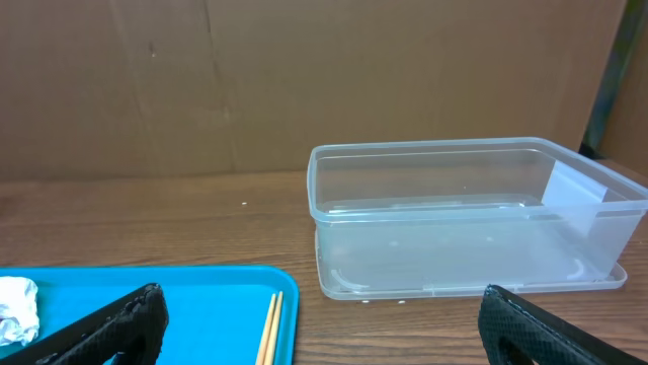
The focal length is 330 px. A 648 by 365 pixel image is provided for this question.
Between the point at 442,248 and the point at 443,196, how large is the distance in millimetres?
190

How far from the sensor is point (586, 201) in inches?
14.24

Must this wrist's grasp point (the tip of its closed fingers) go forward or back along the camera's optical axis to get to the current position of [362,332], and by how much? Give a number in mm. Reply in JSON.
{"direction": "forward", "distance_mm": 207}

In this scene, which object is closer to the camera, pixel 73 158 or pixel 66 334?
pixel 66 334

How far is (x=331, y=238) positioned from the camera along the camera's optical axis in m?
0.30

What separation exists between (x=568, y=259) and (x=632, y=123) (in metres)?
0.45

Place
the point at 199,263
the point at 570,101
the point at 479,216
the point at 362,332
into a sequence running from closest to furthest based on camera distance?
the point at 479,216 < the point at 362,332 < the point at 199,263 < the point at 570,101

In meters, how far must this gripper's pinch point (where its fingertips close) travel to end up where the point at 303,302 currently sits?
0.26

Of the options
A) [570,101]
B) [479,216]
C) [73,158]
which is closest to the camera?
[479,216]

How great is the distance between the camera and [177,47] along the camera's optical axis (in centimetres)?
53.5

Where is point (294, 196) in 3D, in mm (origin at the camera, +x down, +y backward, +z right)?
(25, -549, -45)

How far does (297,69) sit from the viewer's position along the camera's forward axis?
21.86 inches

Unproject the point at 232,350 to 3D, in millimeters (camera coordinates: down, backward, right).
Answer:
(148, -287, -78)

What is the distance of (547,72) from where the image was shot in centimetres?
56.2

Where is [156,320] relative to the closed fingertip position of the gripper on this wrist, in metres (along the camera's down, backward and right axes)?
(0.004, 0.005, -0.045)

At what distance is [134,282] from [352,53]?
0.46 metres

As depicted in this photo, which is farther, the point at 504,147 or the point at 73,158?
the point at 73,158

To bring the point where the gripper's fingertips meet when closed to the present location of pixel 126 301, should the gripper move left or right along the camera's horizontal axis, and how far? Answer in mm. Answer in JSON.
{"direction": "left", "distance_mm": 47}

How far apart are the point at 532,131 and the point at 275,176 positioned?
48.9 centimetres

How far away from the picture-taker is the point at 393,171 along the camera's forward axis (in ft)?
1.48

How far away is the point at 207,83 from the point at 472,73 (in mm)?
456

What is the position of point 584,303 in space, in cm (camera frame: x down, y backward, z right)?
(12.0, -31.9, 25.9)

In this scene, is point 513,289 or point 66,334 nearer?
point 66,334

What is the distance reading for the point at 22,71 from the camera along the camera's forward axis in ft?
1.80

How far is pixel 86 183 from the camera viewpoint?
24.90 inches

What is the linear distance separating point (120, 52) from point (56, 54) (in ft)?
0.35

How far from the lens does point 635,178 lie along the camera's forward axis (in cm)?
55.1
